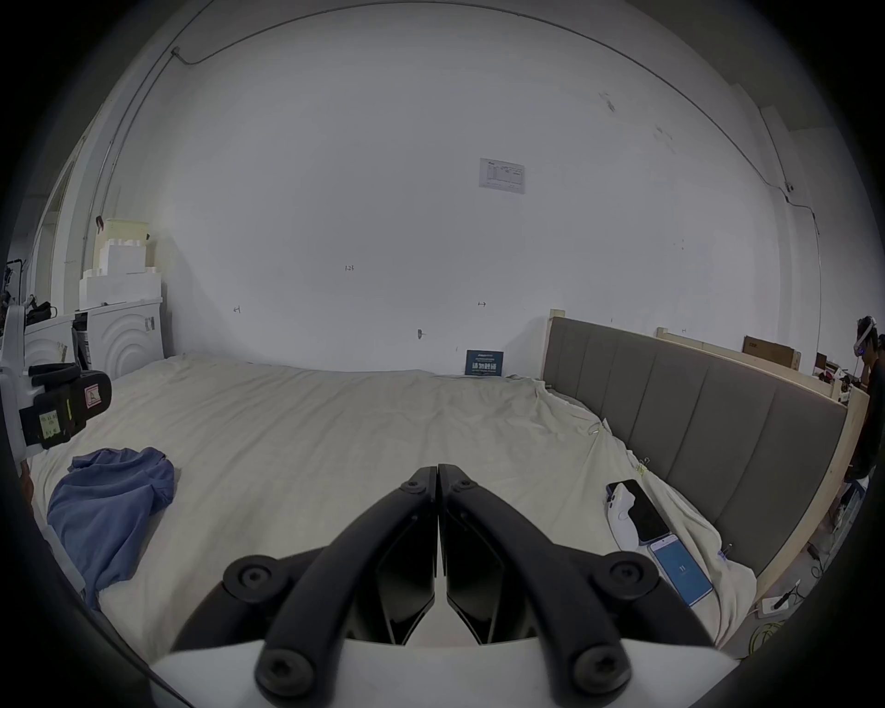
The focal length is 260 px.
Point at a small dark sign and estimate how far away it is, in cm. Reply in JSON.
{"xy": [480, 362], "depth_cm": 122.6}
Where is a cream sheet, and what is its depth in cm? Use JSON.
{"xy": [278, 453], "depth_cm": 47.5}
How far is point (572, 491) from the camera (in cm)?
42.6
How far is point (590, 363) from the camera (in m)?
0.77
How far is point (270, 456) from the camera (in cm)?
45.9
